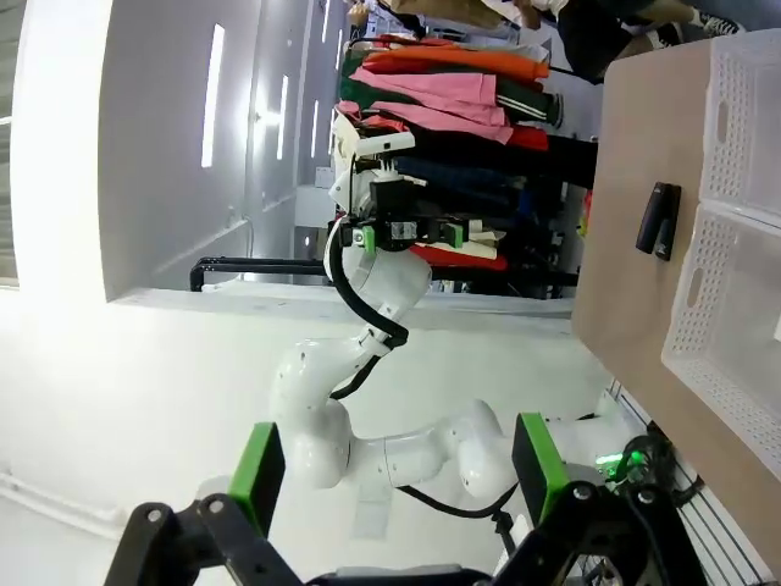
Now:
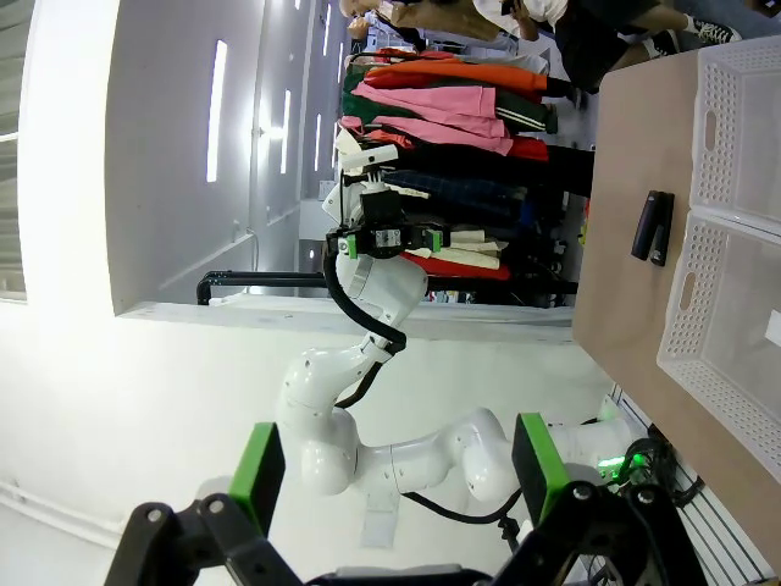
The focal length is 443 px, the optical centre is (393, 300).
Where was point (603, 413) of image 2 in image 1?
[601, 408]
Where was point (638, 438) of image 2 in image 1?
[637, 435]
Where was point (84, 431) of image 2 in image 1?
[76, 419]
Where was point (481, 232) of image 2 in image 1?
[479, 221]
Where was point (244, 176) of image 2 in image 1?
[240, 162]
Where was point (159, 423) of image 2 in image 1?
[151, 411]
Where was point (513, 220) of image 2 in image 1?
[511, 209]
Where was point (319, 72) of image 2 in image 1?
[317, 58]
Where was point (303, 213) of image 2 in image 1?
[299, 199]
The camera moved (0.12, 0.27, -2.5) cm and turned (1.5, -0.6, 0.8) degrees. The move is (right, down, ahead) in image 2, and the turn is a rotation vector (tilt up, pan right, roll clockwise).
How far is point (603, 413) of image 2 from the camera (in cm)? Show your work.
Match in image 1: (601, 408)
Lens distortion: too large to triangulate
Depth by eye ~ 100.2 cm
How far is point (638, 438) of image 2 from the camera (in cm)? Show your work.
Match in image 1: (637, 435)
Lens distortion: too large to triangulate
Depth by eye ~ 79.6 cm
